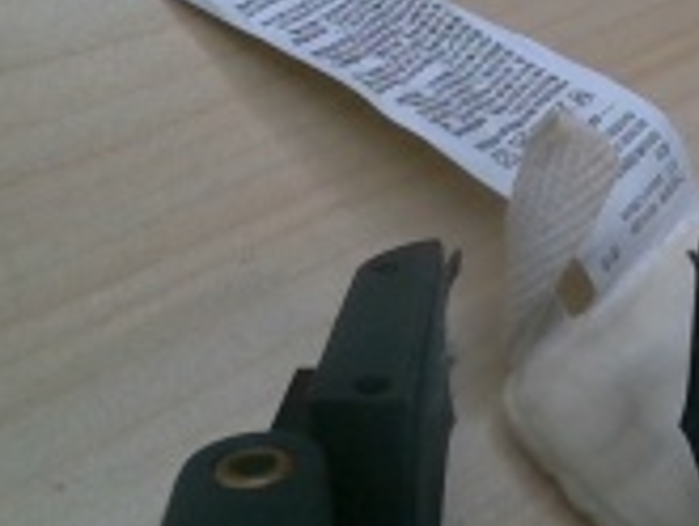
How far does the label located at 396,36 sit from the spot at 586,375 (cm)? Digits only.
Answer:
6.6
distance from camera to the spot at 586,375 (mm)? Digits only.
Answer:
113
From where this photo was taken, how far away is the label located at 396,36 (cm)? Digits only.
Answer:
14.8
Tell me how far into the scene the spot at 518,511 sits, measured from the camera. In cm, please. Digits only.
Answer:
11.3
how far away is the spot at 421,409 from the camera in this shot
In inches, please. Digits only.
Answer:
2.9
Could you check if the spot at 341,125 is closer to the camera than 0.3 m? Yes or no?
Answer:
yes
